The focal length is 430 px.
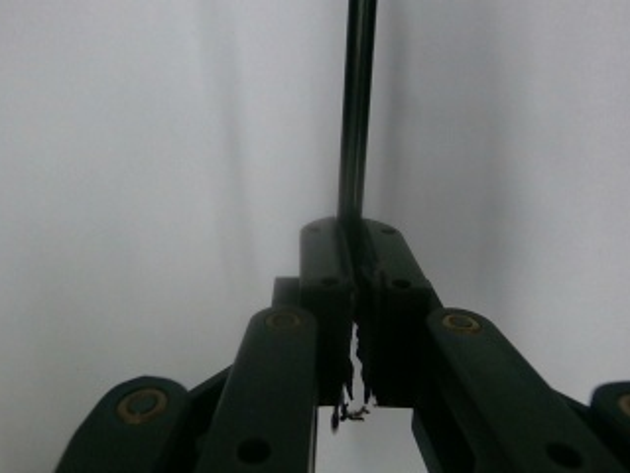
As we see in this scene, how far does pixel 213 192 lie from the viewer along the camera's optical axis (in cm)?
16.6

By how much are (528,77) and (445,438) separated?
15.6 cm

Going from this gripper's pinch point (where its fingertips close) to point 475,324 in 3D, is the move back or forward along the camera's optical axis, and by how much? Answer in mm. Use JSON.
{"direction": "back", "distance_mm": 39}

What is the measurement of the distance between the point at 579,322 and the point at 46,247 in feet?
0.768

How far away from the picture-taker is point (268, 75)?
0.159 meters

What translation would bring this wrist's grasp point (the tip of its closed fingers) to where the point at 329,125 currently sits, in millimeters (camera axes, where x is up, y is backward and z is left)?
(49, -53, 0)

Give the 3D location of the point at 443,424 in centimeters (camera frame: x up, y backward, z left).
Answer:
(-3.0, -6.8, -2.0)

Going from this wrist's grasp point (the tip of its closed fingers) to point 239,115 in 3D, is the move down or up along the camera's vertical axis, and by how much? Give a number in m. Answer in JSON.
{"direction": "up", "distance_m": 0.052}

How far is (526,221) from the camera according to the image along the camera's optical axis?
0.187 metres

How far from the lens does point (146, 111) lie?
15.6cm

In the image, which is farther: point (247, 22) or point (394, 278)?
point (247, 22)

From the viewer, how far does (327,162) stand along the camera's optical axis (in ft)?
0.555

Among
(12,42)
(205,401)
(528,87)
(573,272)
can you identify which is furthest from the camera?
(573,272)

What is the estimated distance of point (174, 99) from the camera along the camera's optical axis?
156 millimetres

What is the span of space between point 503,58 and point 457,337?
0.465 ft

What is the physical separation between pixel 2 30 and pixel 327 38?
0.372ft

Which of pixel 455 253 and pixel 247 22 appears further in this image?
pixel 455 253

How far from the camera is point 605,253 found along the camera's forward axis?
196 mm

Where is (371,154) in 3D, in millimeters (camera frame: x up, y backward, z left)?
(32, -171, -22)

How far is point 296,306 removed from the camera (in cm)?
8.4

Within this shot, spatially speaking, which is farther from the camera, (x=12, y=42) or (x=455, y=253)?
(x=455, y=253)

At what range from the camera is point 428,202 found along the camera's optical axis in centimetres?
17.9

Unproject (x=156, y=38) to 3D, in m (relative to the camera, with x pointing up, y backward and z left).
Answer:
(0.071, -0.151, 0.057)

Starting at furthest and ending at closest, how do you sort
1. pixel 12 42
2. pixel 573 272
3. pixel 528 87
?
pixel 573 272
pixel 528 87
pixel 12 42

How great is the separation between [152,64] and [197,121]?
25 millimetres

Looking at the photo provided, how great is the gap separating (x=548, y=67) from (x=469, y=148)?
0.145ft

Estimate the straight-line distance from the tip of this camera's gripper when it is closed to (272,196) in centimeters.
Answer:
6.5
